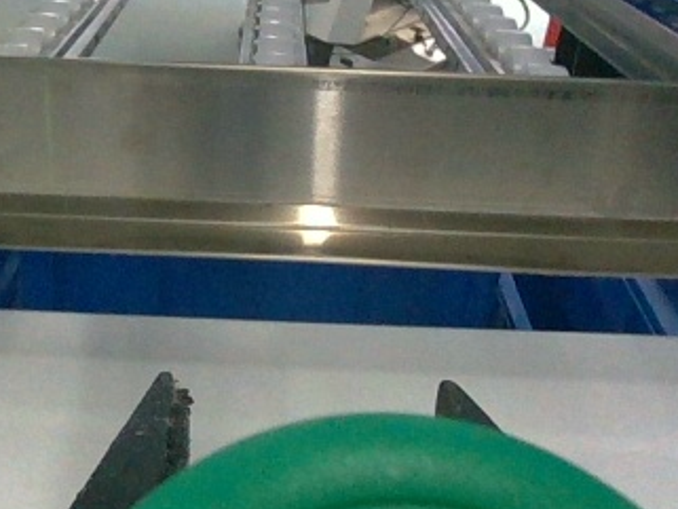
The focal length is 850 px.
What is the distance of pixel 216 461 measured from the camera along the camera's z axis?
7.4cm

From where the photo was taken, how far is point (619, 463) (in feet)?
1.446

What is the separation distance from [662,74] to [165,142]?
274 millimetres

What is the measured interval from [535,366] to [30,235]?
0.279 metres

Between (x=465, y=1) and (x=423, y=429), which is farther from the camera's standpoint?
(x=465, y=1)

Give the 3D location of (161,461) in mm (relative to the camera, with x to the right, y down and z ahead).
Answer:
(-20, 23, 95)

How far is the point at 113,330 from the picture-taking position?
464mm

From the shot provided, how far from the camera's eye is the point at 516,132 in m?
0.380

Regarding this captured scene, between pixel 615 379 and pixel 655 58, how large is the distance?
0.581 feet

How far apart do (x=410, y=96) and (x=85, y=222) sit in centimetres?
16.1

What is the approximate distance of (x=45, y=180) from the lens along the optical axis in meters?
0.373

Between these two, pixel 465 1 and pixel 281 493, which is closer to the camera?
pixel 281 493

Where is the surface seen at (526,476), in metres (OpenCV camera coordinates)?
(0.016, 0.019, 0.076)

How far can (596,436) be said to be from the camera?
45.2 cm

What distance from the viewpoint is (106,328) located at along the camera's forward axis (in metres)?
0.465

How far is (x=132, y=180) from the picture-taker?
37.7 cm

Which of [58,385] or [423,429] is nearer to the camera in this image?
[423,429]

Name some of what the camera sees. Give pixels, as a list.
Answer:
- steel rail (170, 153)
